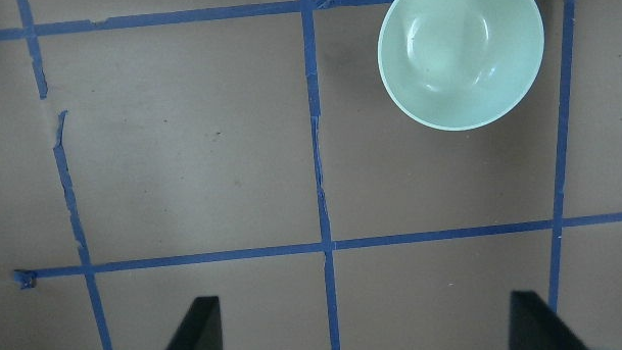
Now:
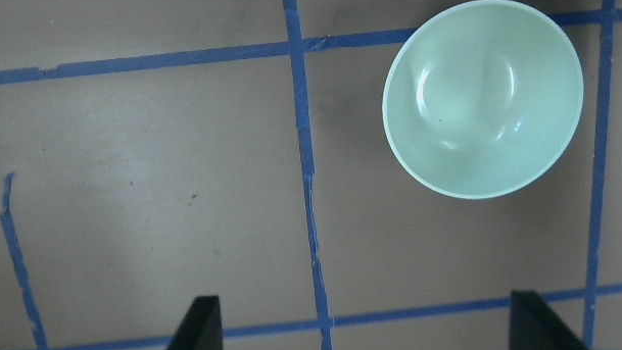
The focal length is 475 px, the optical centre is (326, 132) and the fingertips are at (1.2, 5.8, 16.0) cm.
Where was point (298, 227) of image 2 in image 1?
[306, 161]
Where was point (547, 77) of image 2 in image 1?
[515, 30]
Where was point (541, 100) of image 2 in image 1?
[511, 50]
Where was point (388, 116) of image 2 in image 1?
[383, 64]
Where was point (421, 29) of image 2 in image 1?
out of view
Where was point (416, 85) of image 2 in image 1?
[406, 39]
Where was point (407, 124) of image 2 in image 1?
[399, 71]
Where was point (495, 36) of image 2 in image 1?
out of view
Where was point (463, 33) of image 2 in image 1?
out of view
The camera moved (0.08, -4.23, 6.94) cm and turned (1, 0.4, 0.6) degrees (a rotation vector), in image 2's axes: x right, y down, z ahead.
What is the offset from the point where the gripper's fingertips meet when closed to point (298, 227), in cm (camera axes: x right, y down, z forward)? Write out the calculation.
Same point in image 1: (306, 161)
Lens distortion: small
Without the rotation = (306, 161) rotated by (-1, -0.4, -0.6) degrees = (303, 170)
Disparity in y = 170 - 227 = -57 px
Pixels from centre = 170 - 132 = 38 px
Depth = (focal length * move down - pixels from centre * move ahead) / disparity = (475 * (-4.23) - 38 * 6.94) / (-57) = (-2009.25 - 263.72) / (-57) = -2272.97 / (-57) = 39.9 cm
Right of the camera = (x - centre x) * depth / focal length = (298 - 326) * 39.9 / 475 = -2.4 cm
Down from the camera = (y - centre y) * depth / focal length = (227 - 132) * 39.9 / 475 = 8.0 cm
From the fingertips = (right, down, depth) - fingertips = (-2.4, 8.0, 39.9) - (1.2, 5.8, 16.0) = (-3.6, 2.2, 23.9) cm
Between the fingers? no
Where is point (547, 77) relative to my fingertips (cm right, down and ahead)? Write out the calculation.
Same point in image 1: (515, 30)
Lens distortion: small
Without the rotation = (515, 30) rotated by (-1, -0.4, -0.6) degrees = (509, 37)
Disparity in y = 37 - 77 = -40 px
Pixels from centre = 37 - 132 = -95 px
Depth = (focal length * move down - pixels from centre * move ahead) / disparity = (475 * (-4.23) - (-95) * 6.94) / (-40) = (-2009.25 - (-659.3)) / (-40) = -1349.95 / (-40) = 33.7 cm
Right of the camera = (x - centre x) * depth / focal length = (547 - 326) * 33.7 / 475 = 15.7 cm
Down from the camera = (y - centre y) * depth / focal length = (77 - 132) * 33.7 / 475 = -3.9 cm
From the fingertips = (right, down, depth) - fingertips = (15.7, -3.9, 33.7) - (1.2, 5.8, 16.0) = (14.5, -9.7, 17.7) cm
Between the fingers? no
